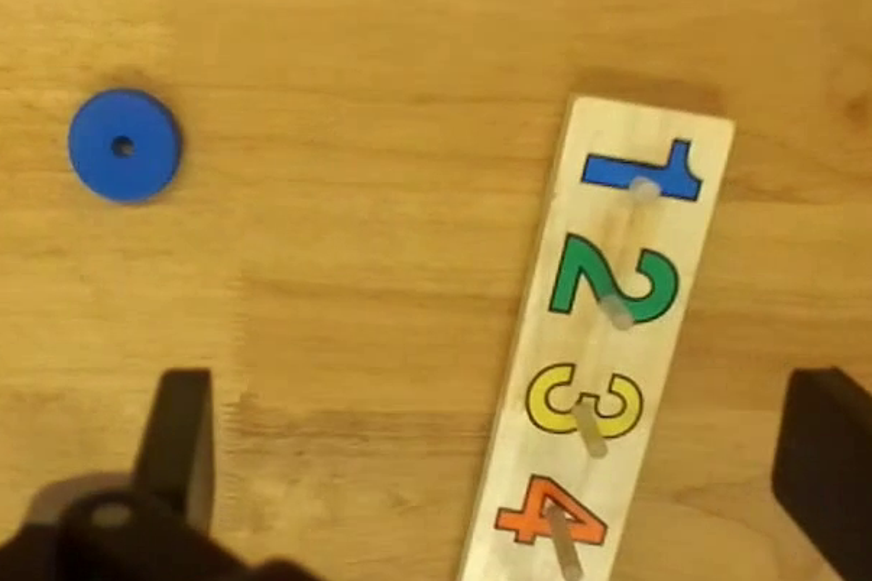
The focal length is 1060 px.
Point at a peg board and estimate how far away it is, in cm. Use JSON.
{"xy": [583, 360], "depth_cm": 37.6}
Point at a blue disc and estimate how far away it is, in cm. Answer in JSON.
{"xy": [120, 136], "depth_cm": 36.6}
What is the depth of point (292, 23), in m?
0.355
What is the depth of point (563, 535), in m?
0.394
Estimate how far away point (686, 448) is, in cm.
39.2
